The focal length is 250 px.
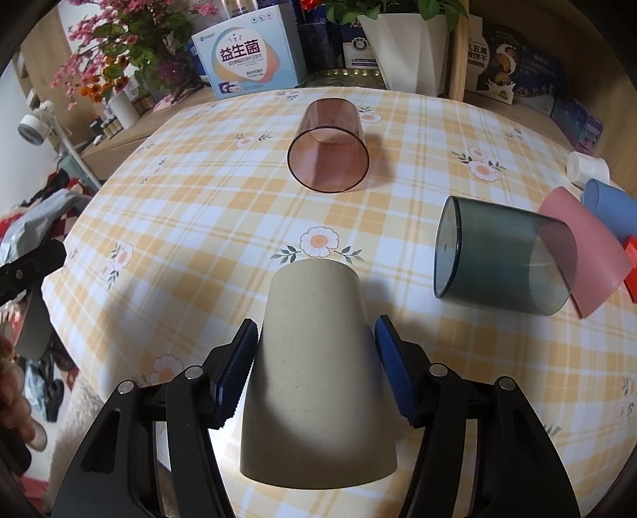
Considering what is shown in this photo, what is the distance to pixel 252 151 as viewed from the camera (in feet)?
0.952

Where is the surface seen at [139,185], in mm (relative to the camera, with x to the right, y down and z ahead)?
(-291, -132, 319)

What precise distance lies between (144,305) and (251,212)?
0.457 ft

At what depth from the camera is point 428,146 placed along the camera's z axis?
24.7 centimetres

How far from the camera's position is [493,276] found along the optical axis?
0.353ft

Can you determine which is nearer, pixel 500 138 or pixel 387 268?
pixel 387 268

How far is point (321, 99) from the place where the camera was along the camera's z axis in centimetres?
21.8

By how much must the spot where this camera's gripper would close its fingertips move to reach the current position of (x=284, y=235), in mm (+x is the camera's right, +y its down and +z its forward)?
(-26, -61, 75)

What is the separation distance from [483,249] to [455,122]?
11.39 inches

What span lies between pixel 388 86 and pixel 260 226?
419 millimetres

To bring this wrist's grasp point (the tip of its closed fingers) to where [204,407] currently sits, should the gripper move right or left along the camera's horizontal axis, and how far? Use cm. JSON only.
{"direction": "left", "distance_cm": 3.4}

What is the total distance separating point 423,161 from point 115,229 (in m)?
0.413

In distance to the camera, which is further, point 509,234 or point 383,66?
point 383,66

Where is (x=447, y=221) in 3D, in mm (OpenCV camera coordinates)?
(83, -27, 137)

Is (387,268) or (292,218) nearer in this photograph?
(387,268)

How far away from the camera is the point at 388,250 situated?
0.597 feet

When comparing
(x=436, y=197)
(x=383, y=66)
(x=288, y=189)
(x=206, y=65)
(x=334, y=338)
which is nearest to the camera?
(x=334, y=338)

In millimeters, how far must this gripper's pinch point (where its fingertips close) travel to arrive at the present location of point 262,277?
76

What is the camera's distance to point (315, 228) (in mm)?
204

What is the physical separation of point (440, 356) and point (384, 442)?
0.285 feet

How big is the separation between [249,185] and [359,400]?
23.6cm

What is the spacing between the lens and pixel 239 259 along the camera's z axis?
0.654 ft

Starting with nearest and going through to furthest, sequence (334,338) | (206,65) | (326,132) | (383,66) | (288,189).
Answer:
(334,338) → (326,132) → (288,189) → (383,66) → (206,65)

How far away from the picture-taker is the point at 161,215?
256 mm

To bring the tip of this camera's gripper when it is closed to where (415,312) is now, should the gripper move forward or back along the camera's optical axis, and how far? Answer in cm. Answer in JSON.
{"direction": "forward", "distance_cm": 2.5}

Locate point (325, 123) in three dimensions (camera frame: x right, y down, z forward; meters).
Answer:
(0.009, -0.113, 0.174)

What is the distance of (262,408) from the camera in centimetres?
7.7
